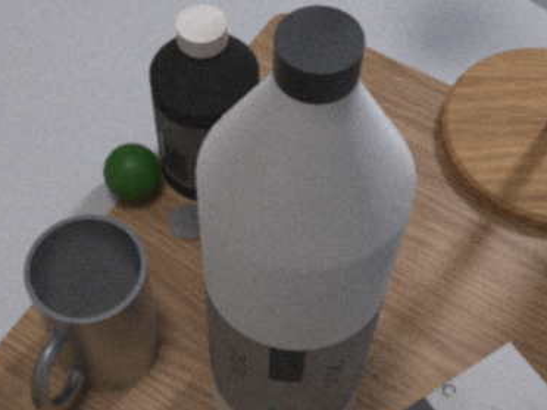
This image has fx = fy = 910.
Prompt: Which is further off, the bottle at (196, 90) or the surface at (272, 16)?
Response: The surface at (272, 16)

Prompt: Distance of the ball at (131, 172) from the lens?
Response: ~60.2 centimetres

Prompt: Depth to the surface at (256, 143), please.
Response: ~33.0 centimetres

Prompt: Could you figure out which of the surface at (403, 296) and the surface at (319, 137) is farther away?
Response: The surface at (403, 296)

Prompt: Where along the depth axis is the surface at (88, 238), counting from the camera?
Response: ~52.4 centimetres

Prompt: Let me know the depth of the surface at (218, 88).
Response: ~54.7 centimetres

Prompt: How far away does the surface at (74, 360) sit from the point where this was shot?
Response: ~52.0 centimetres

